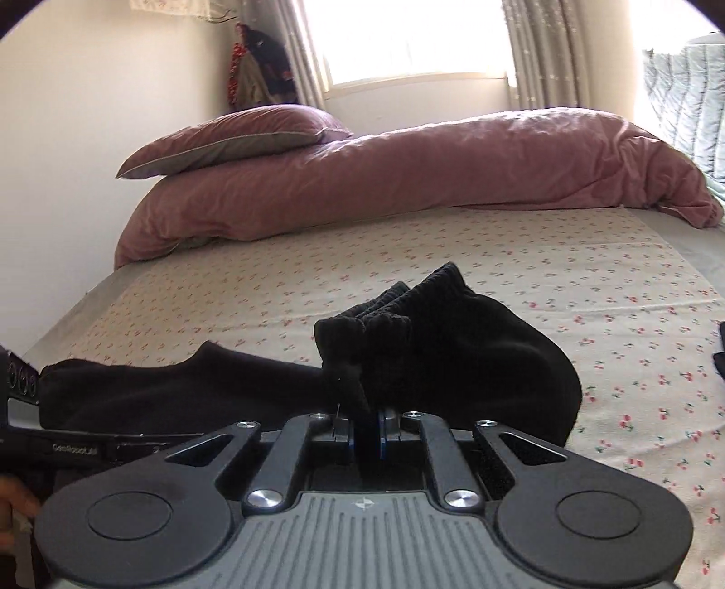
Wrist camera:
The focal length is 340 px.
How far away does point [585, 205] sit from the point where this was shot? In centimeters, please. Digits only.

58.6

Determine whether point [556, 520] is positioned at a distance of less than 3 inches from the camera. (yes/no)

Yes.

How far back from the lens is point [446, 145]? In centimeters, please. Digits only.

59.6

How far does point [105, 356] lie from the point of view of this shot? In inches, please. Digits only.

17.8

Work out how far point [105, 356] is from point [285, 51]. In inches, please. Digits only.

93.0

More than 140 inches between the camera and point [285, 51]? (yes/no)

No.

